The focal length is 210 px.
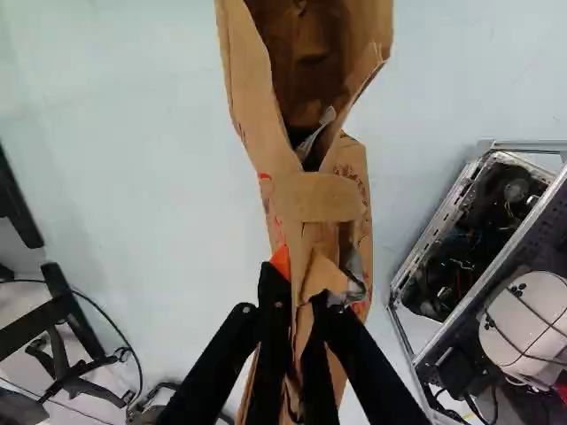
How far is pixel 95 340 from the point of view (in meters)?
1.09

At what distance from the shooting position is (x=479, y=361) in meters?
0.38

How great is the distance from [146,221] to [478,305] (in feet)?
3.37

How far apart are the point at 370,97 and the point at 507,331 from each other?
590 millimetres

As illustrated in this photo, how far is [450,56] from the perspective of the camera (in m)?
0.53

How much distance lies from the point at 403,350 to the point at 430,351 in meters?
0.09

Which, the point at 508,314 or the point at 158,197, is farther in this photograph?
the point at 158,197

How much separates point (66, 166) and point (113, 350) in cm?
97.5

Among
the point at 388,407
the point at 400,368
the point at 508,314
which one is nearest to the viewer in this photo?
the point at 388,407

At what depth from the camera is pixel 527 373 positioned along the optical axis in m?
0.29

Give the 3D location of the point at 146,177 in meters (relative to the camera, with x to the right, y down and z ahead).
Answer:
(-0.522, -0.155, 0.754)

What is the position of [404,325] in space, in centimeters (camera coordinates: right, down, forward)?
(43.3, 40.4, 81.2)

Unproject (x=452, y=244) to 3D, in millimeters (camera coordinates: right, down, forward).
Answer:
(454, 68, 597)

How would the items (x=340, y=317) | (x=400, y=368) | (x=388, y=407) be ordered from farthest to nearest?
(x=400, y=368), (x=340, y=317), (x=388, y=407)

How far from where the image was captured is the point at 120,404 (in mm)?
1145

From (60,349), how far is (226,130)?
138.0 centimetres

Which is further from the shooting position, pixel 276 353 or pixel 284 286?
pixel 284 286

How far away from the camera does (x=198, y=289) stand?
0.90 m

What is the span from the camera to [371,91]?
1.908 ft

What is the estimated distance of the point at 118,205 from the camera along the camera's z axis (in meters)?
0.81

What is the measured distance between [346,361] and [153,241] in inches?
36.76

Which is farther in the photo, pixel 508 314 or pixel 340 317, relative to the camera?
pixel 508 314

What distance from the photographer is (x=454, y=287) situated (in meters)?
0.58
